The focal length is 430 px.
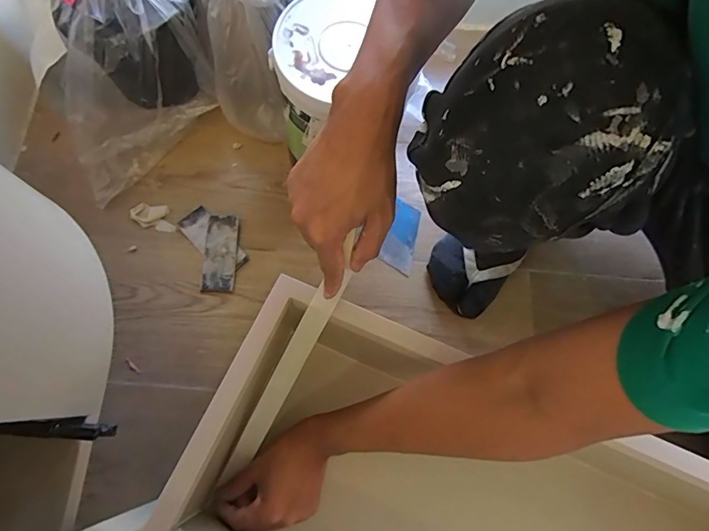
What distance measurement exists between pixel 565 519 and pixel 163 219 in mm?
698

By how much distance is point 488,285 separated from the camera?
0.590m

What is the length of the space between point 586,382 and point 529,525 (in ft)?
1.388

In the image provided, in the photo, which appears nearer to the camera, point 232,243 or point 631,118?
point 631,118

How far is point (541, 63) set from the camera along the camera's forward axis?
20.6cm

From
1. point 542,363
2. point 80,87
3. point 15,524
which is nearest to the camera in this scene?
point 542,363

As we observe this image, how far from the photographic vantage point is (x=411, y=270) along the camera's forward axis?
0.638 meters

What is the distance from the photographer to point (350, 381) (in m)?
0.551

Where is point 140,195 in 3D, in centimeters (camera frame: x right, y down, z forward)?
(-32.8, -10.8, 63.2)

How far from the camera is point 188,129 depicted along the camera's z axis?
0.668m

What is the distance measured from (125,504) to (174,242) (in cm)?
34.5

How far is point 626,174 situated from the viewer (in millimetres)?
203

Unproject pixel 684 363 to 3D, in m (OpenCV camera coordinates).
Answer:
(0.160, 0.048, 0.218)

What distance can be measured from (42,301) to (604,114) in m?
0.427

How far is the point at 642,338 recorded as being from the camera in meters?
0.238

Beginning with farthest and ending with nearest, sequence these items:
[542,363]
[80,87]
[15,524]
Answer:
1. [80,87]
2. [15,524]
3. [542,363]

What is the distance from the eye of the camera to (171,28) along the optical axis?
538mm

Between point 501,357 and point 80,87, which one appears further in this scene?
point 80,87

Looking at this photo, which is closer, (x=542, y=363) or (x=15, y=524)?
(x=542, y=363)

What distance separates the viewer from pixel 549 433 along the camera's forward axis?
0.291m

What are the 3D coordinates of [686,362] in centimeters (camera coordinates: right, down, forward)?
(16.1, 4.7, 21.7)

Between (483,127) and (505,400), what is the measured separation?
0.199 metres

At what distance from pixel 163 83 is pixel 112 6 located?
0.113 m
